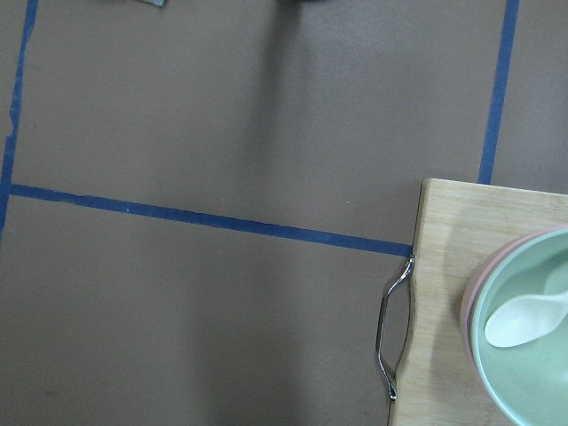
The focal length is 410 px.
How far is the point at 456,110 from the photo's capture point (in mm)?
331

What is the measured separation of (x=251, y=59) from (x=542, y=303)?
28.2 centimetres

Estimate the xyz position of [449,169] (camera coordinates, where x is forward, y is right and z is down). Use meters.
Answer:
(0.332, 0.133, -0.034)

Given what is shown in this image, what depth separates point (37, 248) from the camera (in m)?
0.355

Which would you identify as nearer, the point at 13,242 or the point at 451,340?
the point at 451,340

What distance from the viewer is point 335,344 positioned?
33.8 centimetres

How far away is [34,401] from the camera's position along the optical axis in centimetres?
35.5

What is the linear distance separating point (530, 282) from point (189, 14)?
1.114ft

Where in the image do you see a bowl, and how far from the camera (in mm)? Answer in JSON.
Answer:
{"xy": [524, 376], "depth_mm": 286}

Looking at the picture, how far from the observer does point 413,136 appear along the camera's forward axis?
1.095 ft

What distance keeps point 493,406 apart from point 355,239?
166mm

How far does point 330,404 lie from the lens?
13.31 inches

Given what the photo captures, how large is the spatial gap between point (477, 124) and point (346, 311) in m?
0.185

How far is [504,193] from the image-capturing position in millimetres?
314

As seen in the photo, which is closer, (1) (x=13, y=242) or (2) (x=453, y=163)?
(2) (x=453, y=163)

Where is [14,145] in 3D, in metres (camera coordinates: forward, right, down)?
(0.357, -0.236, -0.057)

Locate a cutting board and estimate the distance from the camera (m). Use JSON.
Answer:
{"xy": [444, 293], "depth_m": 0.317}

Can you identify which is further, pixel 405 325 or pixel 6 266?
pixel 6 266

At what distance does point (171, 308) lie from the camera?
34.7 centimetres
